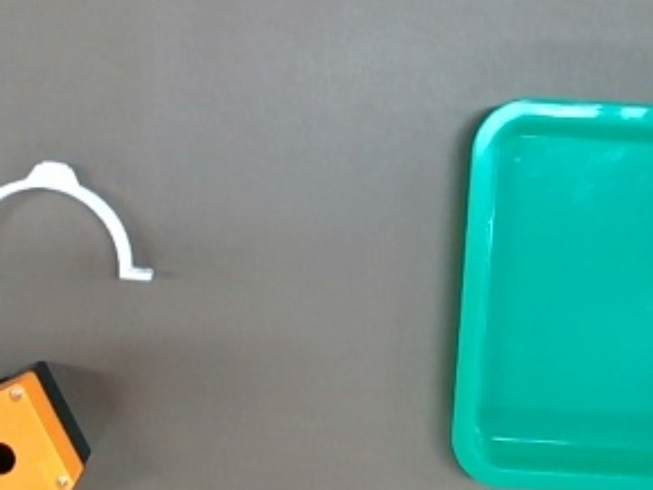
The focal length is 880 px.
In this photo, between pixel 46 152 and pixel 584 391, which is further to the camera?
pixel 584 391

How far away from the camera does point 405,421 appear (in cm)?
63.0

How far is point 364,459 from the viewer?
0.631m

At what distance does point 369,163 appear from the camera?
607 mm

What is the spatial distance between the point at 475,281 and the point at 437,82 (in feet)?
0.451

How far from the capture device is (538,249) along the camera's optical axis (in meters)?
0.621

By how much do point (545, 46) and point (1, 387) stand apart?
43.0 cm

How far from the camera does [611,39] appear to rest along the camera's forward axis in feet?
1.993

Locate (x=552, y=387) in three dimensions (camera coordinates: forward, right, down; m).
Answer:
(0.631, 0.156, 0.098)

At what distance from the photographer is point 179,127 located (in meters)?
0.595

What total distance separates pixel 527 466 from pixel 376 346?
0.128m

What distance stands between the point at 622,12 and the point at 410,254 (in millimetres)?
219

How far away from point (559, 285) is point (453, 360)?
9.0 centimetres

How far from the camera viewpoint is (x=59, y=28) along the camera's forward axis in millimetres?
582

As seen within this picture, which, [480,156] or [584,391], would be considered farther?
[584,391]

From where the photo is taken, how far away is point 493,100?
1.992 ft

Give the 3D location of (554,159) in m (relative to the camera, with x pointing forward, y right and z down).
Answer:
(0.614, 0.156, -0.060)

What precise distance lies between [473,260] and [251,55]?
20.5 cm

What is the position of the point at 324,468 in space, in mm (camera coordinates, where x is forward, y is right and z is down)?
(630, -3, 157)

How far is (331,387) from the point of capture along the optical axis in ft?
2.046
